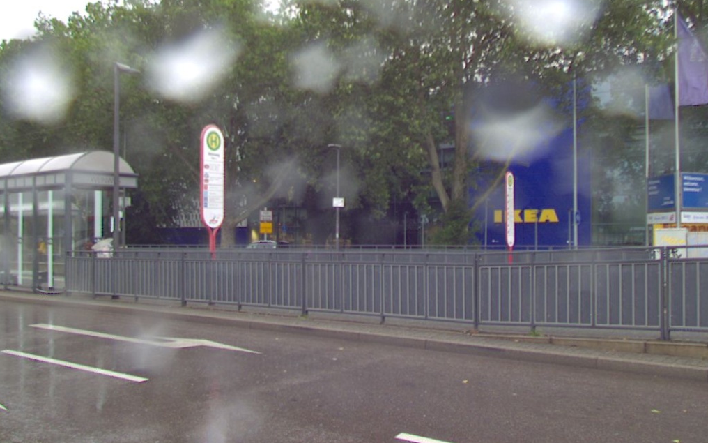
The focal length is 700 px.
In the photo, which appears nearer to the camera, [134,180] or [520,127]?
[134,180]

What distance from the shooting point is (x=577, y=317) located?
7.97 metres

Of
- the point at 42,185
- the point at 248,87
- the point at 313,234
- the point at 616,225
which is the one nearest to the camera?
the point at 42,185

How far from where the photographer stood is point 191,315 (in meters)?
11.1

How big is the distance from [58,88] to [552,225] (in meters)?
39.8

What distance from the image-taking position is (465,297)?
8734 millimetres

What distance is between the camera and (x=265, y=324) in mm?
9921

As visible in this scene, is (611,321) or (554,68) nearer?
(611,321)

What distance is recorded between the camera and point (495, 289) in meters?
8.51

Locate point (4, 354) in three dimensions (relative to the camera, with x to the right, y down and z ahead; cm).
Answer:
(-917, 338, 1770)

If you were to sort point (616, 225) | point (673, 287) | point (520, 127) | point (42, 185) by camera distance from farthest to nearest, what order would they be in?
point (616, 225)
point (520, 127)
point (42, 185)
point (673, 287)

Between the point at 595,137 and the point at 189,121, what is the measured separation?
23265 millimetres

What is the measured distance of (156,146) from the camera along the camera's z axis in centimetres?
4660

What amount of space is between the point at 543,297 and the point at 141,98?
35.4m

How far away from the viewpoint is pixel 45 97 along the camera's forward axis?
139 feet

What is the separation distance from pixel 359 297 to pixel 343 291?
26cm

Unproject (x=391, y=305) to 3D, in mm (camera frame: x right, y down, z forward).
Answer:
(496, 1110, 9437)

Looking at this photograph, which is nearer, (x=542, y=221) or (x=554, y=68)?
(x=554, y=68)

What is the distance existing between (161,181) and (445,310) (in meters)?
42.8

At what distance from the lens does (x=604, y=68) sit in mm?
28249

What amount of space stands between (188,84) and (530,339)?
32.2 m

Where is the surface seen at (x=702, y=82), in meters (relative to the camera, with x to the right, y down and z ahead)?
(14.68, -5.69, 30.32)

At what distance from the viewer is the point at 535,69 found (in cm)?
2819
